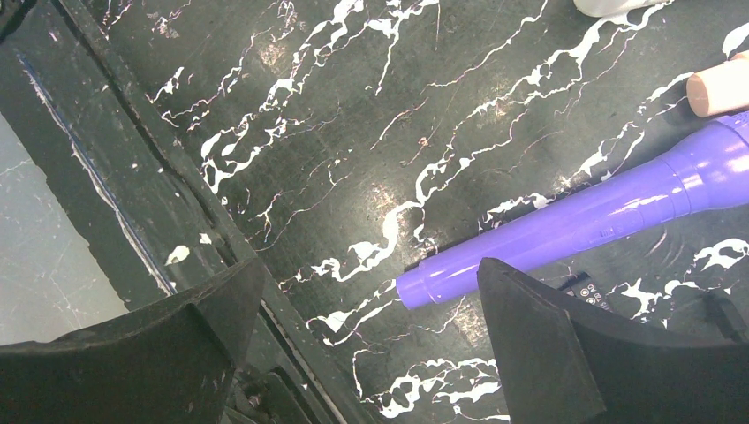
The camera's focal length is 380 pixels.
Distance, please: fingertips to the beige microphone @ (719, 84). Use cm. Roughly is fine.
21
Sideways, where's the purple plastic microphone @ (692, 180) compared to the fingertips (cm)? Roughly is fine. Count left as positive.
-17
What distance along the pointing axis separates the jaws from the purple plastic microphone @ (692, 180) (cm)? Roughly is fine.
6
